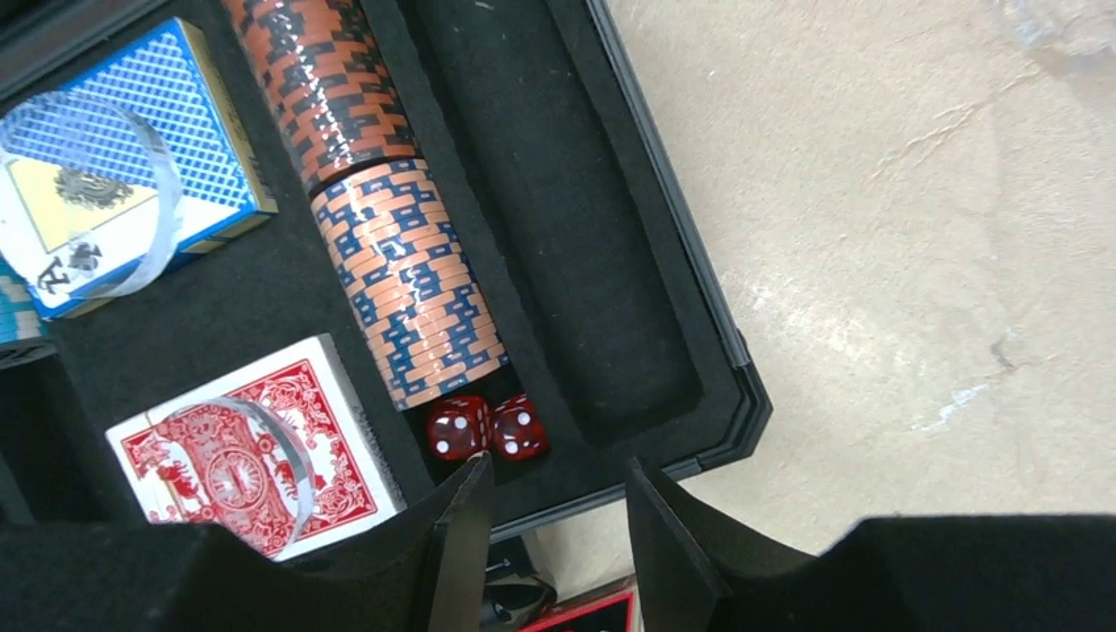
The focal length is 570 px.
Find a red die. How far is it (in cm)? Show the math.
Pixel: (521, 441)
Edges: (503, 403), (528, 457)
Apparent span = sqrt((528 - 503)**2 + (457 - 403)**2) = 60 px
Real span ~ 1.9 cm
Distance from the camera = focal length * real span / apparent span = 570 * 1.9 / 60 = 18.1 cm
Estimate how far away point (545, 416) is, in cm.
17.9
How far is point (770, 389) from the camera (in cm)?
22.0
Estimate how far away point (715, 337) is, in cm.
17.1
